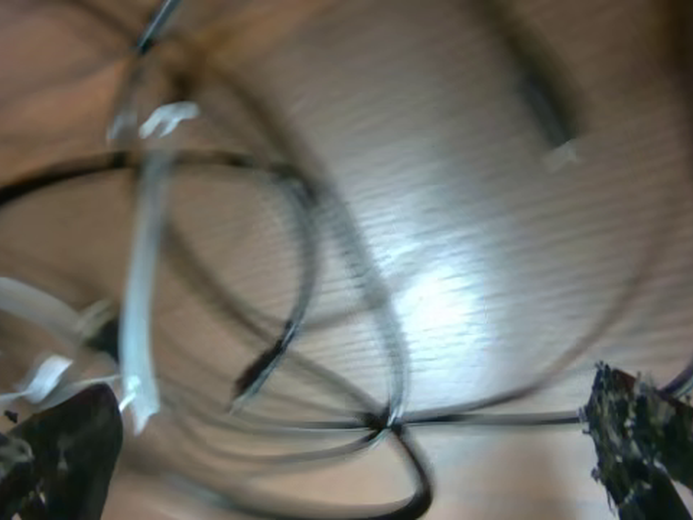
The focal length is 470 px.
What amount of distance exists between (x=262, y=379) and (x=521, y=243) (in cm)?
13.9

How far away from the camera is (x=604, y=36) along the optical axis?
129 mm

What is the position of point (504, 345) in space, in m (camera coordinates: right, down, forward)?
(0.063, 0.034, 0.187)

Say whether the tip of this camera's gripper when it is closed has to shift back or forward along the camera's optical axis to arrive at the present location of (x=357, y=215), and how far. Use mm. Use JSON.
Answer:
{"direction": "forward", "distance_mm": 79}

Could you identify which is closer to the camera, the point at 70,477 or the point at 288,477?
the point at 70,477

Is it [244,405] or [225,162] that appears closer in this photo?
[225,162]

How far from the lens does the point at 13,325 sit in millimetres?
258

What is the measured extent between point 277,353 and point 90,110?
12.8 cm

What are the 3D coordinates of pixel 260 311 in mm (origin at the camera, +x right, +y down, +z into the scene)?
(-38, 23, 208)

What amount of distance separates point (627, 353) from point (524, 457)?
72 millimetres

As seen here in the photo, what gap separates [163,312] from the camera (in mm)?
224

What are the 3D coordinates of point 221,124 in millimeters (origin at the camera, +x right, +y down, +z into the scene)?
(-45, -49, 169)

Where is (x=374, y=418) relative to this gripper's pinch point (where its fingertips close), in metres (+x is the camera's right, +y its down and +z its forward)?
(0.015, 0.041, 0.130)

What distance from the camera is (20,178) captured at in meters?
0.204

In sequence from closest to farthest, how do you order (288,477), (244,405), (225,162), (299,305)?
1. (225,162)
2. (299,305)
3. (244,405)
4. (288,477)

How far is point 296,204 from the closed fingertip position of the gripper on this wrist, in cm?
10.1

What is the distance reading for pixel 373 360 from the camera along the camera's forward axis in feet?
0.679

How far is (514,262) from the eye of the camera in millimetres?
168

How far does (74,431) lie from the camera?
0.079 meters

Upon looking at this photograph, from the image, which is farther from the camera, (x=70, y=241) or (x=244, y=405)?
(x=244, y=405)

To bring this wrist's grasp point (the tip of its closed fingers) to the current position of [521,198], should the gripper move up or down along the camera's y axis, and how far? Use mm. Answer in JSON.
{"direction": "up", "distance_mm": 55}

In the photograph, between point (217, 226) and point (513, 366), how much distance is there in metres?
0.133

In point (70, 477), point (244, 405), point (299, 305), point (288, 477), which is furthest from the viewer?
point (288, 477)

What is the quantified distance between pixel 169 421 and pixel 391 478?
5.09 inches

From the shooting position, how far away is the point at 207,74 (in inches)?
6.33

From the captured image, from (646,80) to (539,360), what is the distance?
106 mm

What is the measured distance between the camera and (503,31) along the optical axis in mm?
134
